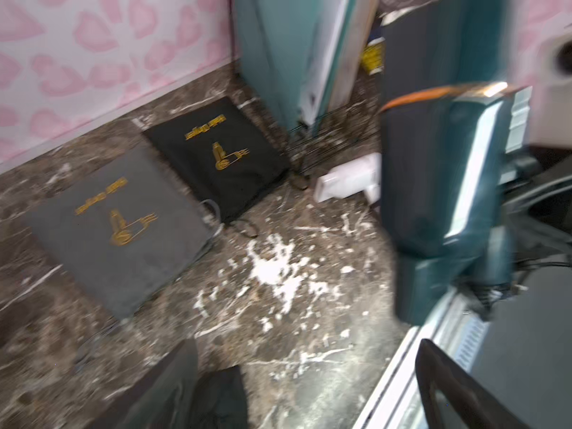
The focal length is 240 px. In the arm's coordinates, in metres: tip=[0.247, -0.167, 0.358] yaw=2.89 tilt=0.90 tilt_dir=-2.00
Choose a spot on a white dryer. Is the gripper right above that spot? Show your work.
White dryer: at (346, 181)
Going straight down, the gripper lands at: (259, 332)
Offset right in the picture ≈ 0.153 m
Offset up in the picture ≈ 0.260 m
Picture right, in the arm's axes = (cos(yaw), sin(yaw)) = (cos(2.89), sin(2.89)) = (-0.969, 0.249)
Picture up, in the arm's axes = (-sin(yaw), cos(yaw)) = (-0.249, -0.969)
Move = offset right * picture right + offset up * picture up = 0.153 * (-0.969, 0.249) + 0.260 * (-0.249, -0.969) = (-0.213, -0.214) m
New position = tip + move = (0.247, -0.167) + (-0.213, -0.214) = (0.034, -0.381) m
Length of the move = sqrt((-0.213)^2 + (-0.214)^2) = 0.302 m
Lined up (within 0.02 m)? 0.302 >= 0.02, so no
